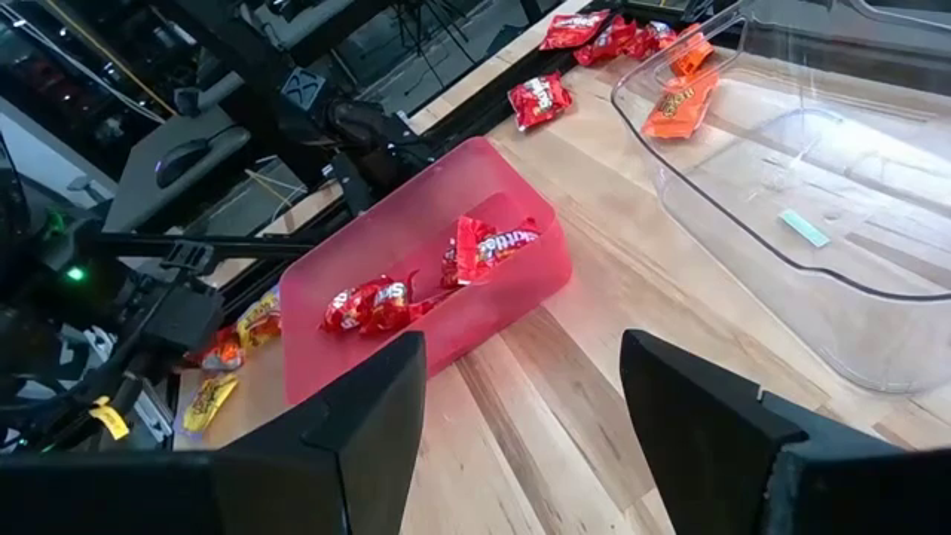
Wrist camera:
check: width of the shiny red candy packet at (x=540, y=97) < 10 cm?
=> Yep
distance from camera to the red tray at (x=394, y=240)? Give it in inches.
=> The camera is 20 in from the red tray at (x=394, y=240).
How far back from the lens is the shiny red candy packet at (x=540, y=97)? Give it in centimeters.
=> The shiny red candy packet at (x=540, y=97) sits about 57 cm away.
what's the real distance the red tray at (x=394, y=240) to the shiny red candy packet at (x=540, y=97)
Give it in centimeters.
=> It's about 24 cm.
